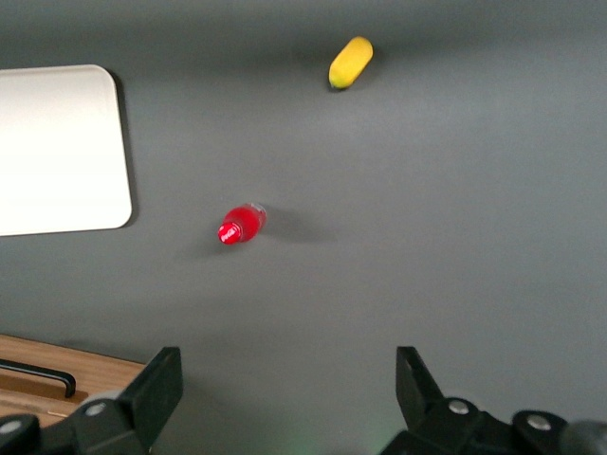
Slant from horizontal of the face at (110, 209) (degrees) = 0
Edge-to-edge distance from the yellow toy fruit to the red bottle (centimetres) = 22.5
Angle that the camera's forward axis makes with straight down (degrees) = 9
